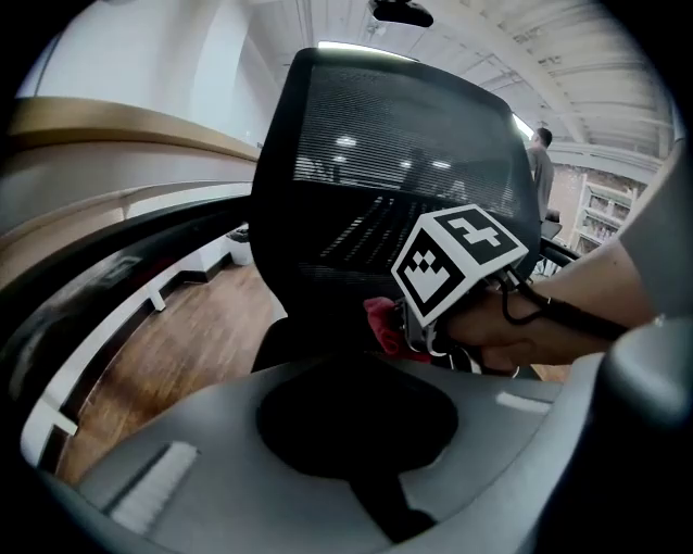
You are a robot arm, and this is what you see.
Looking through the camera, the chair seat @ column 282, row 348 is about 9 inches away.
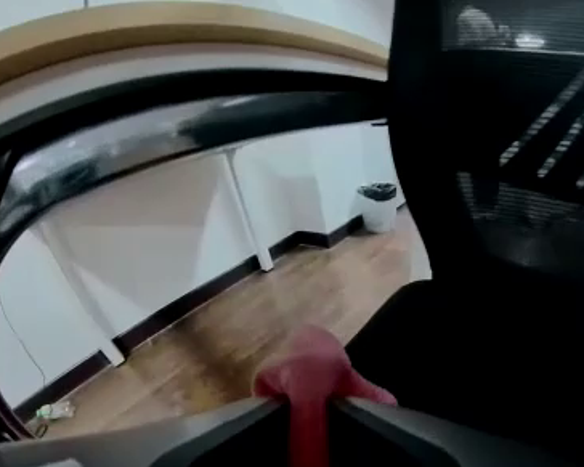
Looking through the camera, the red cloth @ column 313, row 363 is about 4 inches away.
